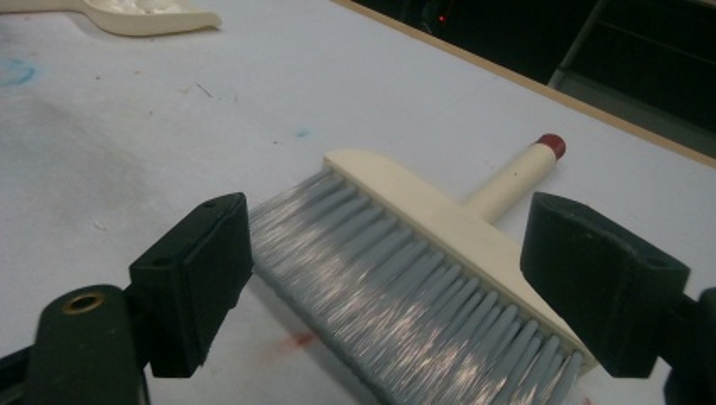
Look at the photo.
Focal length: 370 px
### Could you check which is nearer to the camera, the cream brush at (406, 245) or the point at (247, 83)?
cream brush at (406, 245)

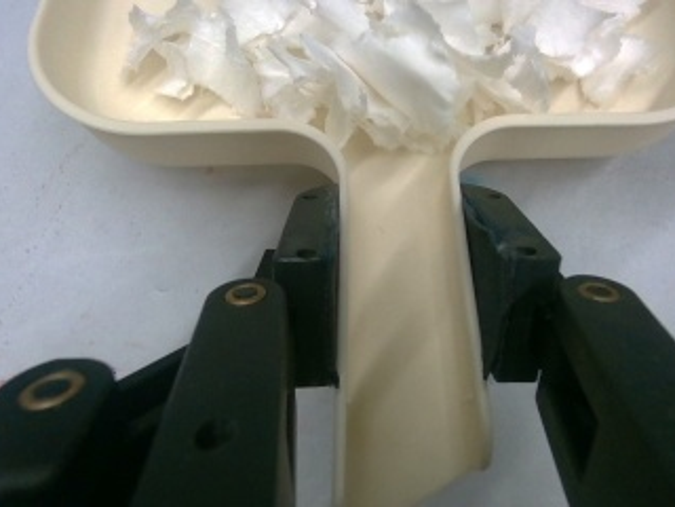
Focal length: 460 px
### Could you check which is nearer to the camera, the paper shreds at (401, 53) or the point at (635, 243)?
paper shreds at (401, 53)

